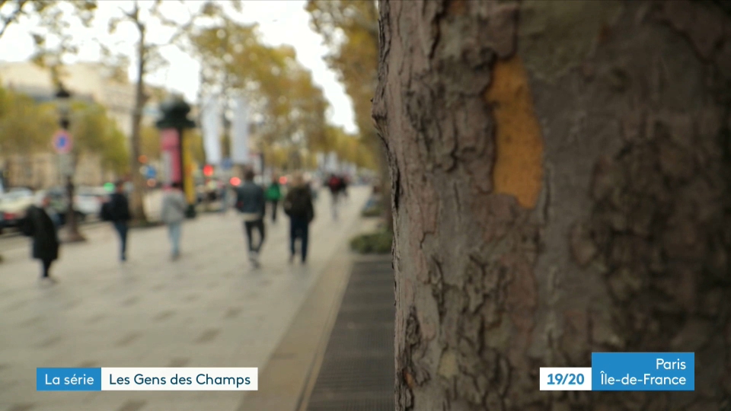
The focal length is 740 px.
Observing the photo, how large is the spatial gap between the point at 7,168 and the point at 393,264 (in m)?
68.8

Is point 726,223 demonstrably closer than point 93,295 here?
Yes

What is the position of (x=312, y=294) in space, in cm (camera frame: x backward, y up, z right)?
(-992, -121, -71)

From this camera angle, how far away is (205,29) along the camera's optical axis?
80.2ft

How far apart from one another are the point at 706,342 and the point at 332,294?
28.1 feet

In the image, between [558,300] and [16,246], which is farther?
[16,246]

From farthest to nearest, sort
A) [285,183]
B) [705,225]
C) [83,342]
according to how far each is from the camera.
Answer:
[285,183]
[83,342]
[705,225]

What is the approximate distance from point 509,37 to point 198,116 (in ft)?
115

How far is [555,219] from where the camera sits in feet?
4.71

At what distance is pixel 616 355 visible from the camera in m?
1.44

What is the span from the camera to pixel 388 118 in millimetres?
1715

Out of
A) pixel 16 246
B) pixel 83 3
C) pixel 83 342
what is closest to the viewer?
pixel 83 342

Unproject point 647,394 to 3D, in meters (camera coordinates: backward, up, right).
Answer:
(-1.47, -0.38, 0.56)

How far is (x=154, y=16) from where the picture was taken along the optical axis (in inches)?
951

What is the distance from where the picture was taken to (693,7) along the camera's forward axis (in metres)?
1.35

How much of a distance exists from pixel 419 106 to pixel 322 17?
14.4 meters

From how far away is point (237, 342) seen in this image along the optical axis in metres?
7.11

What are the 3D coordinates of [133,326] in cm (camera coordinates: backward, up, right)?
(-814, -134, -256)

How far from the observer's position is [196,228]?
25.0m

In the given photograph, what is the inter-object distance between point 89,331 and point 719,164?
7646 millimetres

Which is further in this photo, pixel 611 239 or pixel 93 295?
pixel 93 295

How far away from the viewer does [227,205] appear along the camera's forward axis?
107 ft

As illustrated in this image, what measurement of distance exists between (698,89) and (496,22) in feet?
1.29
